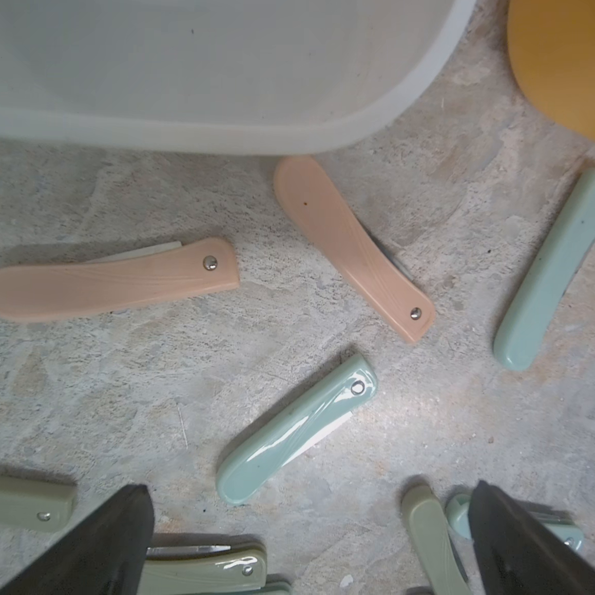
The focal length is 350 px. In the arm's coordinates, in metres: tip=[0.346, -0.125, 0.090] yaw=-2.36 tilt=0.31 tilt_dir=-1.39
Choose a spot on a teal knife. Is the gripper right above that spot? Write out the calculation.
Teal knife: pixel (317, 414)
Spot straight below the gripper: (285, 372)
Error right in the image ≈ 0.014 m
Error up in the image ≈ -0.017 m
Image right, in the arm's axes = (cos(yaw), sin(yaw)) = (cos(-2.36), sin(-2.36)) = (-0.710, -0.704)
Image up, in the arm's axes = (-sin(yaw), cos(yaw)) = (0.704, -0.710)
Move = error right * image right + error up * image up = 0.014 * (-0.710, -0.704) + (-0.017) * (0.704, -0.710) = (-0.022, 0.002) m
New position = tip + move = (0.346, -0.125) + (-0.022, 0.002) = (0.324, -0.123) m
Length of the move = sqrt((-0.022)^2 + 0.002^2) = 0.022 m
Lined up (within 0.02 m)? 0.022 >= 0.02, so no
